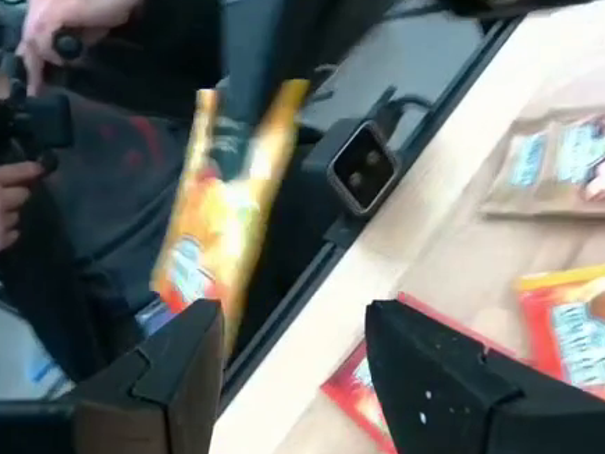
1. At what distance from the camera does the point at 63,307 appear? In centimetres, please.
approx. 62.3 cm
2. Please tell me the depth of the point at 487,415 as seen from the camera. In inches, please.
approx. 2.5 in
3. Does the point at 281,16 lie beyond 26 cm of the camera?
no
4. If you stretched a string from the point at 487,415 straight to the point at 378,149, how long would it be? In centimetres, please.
approx. 23.0 cm
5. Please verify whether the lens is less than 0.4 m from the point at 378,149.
yes
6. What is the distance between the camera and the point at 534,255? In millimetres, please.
approx. 220 mm
